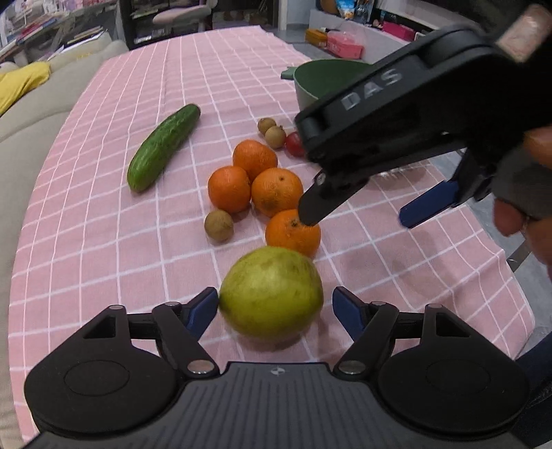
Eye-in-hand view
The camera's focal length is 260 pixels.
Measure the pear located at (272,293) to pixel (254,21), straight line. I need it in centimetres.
364.1
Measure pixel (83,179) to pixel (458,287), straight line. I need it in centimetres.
46.9
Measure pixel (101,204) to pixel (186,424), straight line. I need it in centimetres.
28.9
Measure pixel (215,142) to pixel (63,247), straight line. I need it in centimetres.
22.9
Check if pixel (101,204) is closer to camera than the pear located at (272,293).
No.
